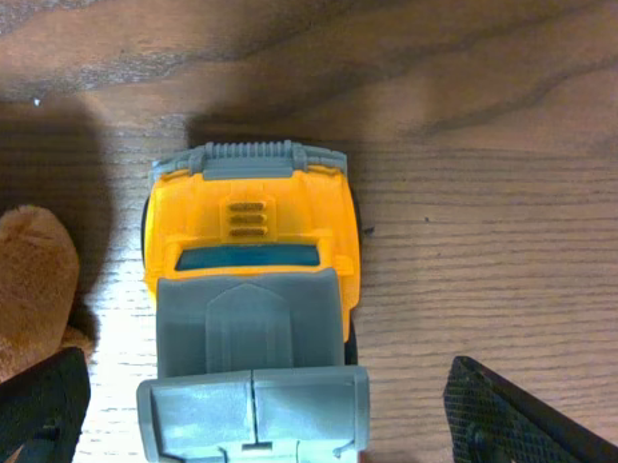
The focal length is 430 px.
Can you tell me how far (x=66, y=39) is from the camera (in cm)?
12.6

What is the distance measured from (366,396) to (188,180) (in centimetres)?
6.6

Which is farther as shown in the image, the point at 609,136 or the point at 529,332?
the point at 529,332

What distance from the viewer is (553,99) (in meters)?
0.150

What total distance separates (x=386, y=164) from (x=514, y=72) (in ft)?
0.162

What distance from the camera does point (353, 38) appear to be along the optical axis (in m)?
0.137

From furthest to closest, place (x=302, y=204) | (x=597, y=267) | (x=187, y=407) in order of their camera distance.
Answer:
(x=597, y=267)
(x=302, y=204)
(x=187, y=407)

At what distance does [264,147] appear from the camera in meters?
0.122

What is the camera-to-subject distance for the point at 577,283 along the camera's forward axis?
0.565 feet

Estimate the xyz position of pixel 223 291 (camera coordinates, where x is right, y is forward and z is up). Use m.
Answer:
(-0.018, 0.090, -0.013)

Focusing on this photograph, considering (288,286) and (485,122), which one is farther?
(485,122)

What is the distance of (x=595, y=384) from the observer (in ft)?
0.615

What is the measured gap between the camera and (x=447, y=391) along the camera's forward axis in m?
0.100

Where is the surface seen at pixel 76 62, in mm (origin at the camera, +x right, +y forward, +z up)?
(-73, 128, 53)

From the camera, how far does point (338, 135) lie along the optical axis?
0.477ft

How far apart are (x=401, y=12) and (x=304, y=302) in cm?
9.9

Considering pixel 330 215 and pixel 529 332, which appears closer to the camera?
pixel 330 215

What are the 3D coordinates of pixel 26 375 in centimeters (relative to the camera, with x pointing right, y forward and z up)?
(-5.0, 7.2, -2.6)

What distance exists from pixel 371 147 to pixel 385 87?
19mm

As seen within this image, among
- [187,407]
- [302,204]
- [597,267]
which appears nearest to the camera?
[187,407]

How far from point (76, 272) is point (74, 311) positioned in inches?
0.87

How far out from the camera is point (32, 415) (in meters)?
0.070

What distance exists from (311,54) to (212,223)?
67mm
